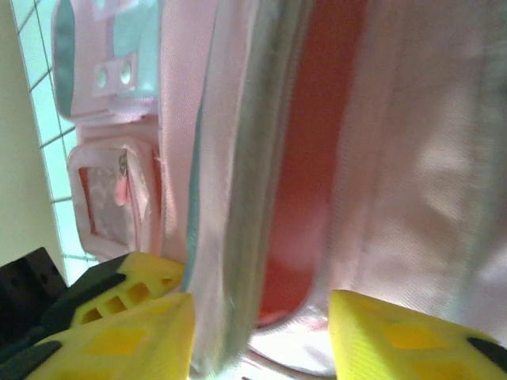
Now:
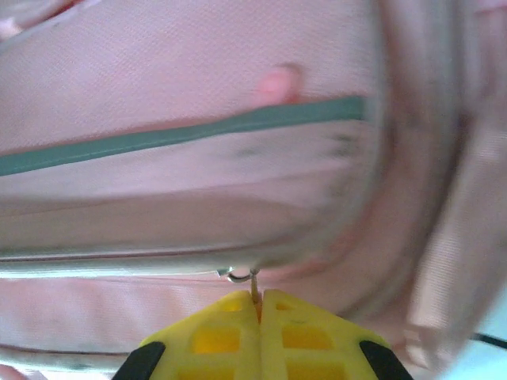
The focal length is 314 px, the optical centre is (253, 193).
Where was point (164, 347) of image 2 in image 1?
on the gripper
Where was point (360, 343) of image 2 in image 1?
on the gripper
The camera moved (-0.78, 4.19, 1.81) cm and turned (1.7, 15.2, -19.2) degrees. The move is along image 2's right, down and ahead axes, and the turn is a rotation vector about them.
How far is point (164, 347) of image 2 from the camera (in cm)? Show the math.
In image 1: it moves with the camera, so can't triangulate
Depth ≈ 6.2 cm
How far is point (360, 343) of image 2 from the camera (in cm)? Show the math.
In image 1: it moves with the camera, so can't triangulate
Depth ≈ 6.2 cm
